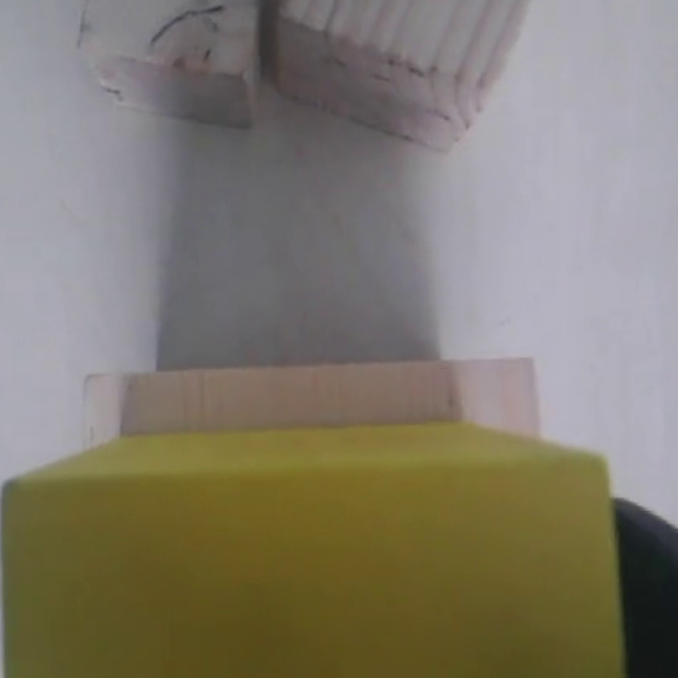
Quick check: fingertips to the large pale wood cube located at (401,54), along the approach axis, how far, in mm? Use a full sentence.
Along the tool axis, the large pale wood cube located at (401,54) sits beyond the tool tip by 84 millimetres.
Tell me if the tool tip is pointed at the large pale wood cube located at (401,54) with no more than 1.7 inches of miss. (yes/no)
no
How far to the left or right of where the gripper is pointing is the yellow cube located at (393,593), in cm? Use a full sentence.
The left-right offset of the yellow cube located at (393,593) with respect to the end effector is 1.0 centimetres right.
